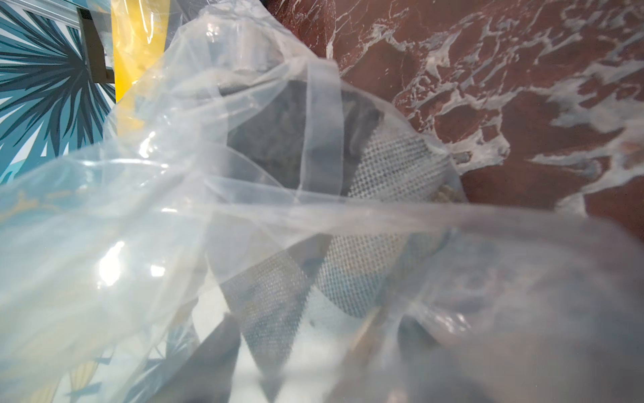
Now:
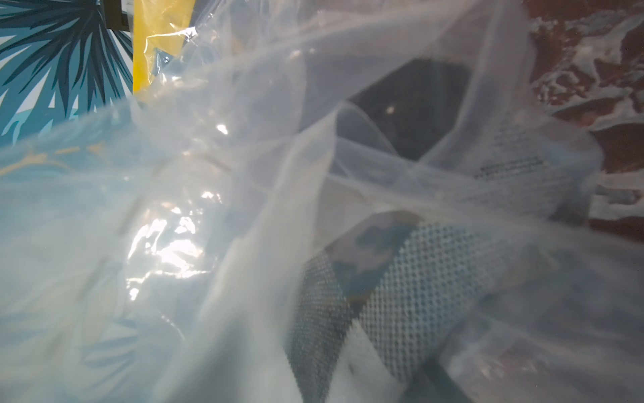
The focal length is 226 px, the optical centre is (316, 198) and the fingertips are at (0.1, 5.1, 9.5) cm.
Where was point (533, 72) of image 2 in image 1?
[405, 79]
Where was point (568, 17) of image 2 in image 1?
[420, 39]
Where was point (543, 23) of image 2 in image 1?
[407, 44]
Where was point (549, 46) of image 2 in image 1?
[412, 59]
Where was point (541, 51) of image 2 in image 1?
[409, 64]
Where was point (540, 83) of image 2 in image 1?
[411, 86]
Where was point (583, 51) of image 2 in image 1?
[430, 61]
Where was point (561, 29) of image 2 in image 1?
[417, 47]
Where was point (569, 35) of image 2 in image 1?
[422, 51]
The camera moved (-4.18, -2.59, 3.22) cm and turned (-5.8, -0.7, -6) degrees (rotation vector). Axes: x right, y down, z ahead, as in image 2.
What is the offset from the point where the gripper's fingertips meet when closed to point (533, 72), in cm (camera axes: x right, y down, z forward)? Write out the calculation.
Same point in image 1: (405, 79)
Lens distortion: small
With the camera's turn undone = (405, 79) rotated by (5.8, 0.7, 6) degrees = (428, 58)
Parallax in x = 428 - 533 = -105 px
Pixels from centre = 428 - 316 = 112 px
Depth = (focal length * move right - pixels from centre * move ahead) / parallax = (226 * (-4.18) - 112 * 3.22) / (-105) = (-944.68 - 360.64) / (-105) = -1305.32 / (-105) = 12.4 cm
Right of the camera ~ 11.9 cm
Down from the camera ~ -6.4 cm
From the fingertips = (right, down, depth) - fingertips = (11.9, -6.4, 12.4) - (0.1, 5.1, 9.5) = (11.8, -11.5, 2.9) cm
Is that point where the fingertips would close? no
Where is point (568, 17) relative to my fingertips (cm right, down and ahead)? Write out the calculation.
Same point in image 1: (420, 39)
Lens distortion: small
With the camera's turn undone = (420, 39) rotated by (5.8, 0.7, 6) degrees = (451, 14)
Parallax in x = 451 - 568 = -117 px
Pixels from centre = 451 - 316 = 135 px
Depth = (focal length * move right - pixels from centre * move ahead) / parallax = (226 * (-4.18) - 135 * 3.22) / (-117) = (-944.68 - 434.7) / (-117) = -1379.38 / (-117) = 11.8 cm
Right of the camera ~ 13.2 cm
Down from the camera ~ -8.8 cm
From the fingertips = (right, down, depth) - fingertips = (13.2, -8.8, 11.8) - (0.1, 5.1, 9.5) = (13.1, -13.9, 2.3) cm
Is that point where the fingertips would close? no
